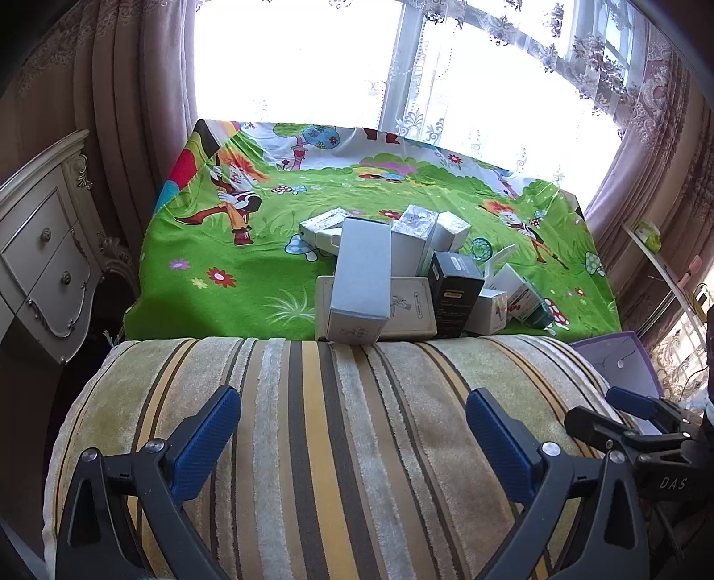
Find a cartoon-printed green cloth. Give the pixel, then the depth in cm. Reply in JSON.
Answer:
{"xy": [223, 250], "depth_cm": 31.4}

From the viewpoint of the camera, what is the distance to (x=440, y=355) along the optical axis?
0.592ft

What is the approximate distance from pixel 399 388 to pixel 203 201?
0.380 m

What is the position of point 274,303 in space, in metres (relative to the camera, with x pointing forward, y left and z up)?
(0.282, 0.082, 0.006)

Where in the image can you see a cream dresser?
(40,250)

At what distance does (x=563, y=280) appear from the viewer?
0.413 metres

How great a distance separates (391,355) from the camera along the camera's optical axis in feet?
0.580

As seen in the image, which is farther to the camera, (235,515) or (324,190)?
(324,190)

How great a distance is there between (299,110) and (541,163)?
85.4 centimetres

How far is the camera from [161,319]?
0.757 feet

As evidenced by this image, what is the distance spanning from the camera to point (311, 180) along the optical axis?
0.504m

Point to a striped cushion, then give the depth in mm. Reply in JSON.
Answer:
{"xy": [339, 446], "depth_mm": 114}

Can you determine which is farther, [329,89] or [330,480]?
[329,89]

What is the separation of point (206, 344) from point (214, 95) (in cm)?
74.6

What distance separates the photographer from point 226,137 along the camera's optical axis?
1.377ft

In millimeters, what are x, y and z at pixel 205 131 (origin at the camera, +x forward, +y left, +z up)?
(353, 252, 305)

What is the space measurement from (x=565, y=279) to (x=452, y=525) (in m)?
0.530

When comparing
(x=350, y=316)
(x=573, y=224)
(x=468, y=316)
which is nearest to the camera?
(x=350, y=316)

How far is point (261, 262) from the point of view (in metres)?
0.313

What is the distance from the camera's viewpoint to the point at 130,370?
0.130 m
